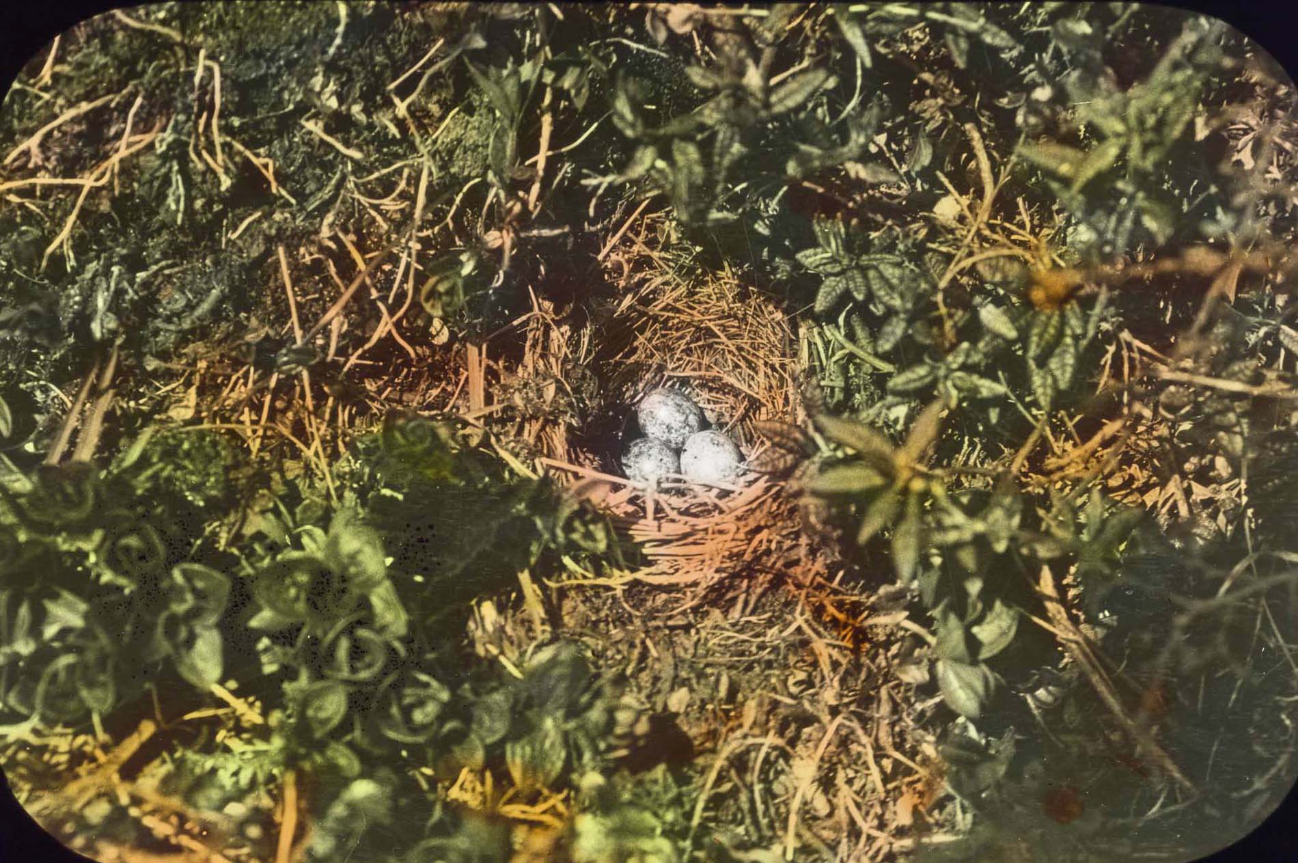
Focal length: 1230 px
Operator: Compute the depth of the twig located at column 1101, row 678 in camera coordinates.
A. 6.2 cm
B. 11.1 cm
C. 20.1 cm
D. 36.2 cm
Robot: D
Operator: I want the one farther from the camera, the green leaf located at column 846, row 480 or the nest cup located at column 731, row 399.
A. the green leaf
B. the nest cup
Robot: B
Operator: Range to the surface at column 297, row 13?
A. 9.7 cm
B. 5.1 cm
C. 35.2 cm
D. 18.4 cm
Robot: C
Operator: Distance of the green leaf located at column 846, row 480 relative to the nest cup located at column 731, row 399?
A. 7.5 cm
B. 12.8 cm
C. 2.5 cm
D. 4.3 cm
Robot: A
